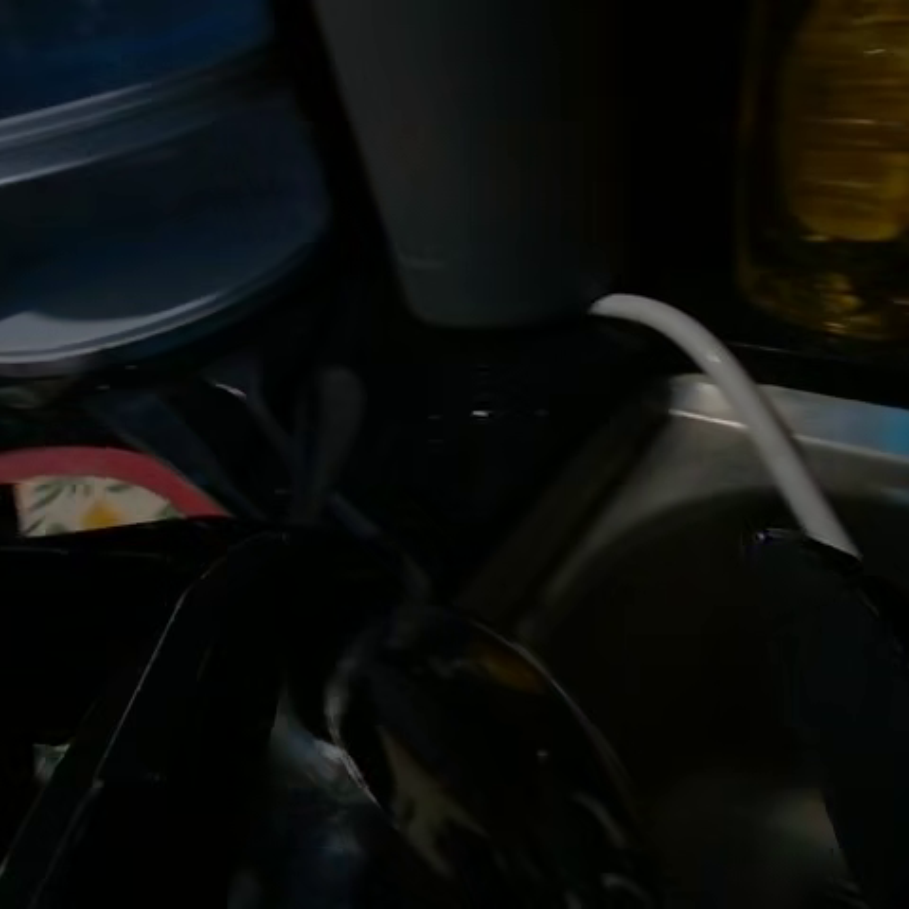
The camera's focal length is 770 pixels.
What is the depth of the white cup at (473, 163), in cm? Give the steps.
Physical span ≈ 10.5 cm
Edges: (364, 165), (606, 162)
Apparent span = √((606 − 364)² + (165 − 162)²) = 242 px
Depth = focal length × physical span / apparent span = 770 × 10.5 / 242 = 33.4 cm
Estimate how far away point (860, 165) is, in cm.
28.0
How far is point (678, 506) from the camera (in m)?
0.286
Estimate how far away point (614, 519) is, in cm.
28.4
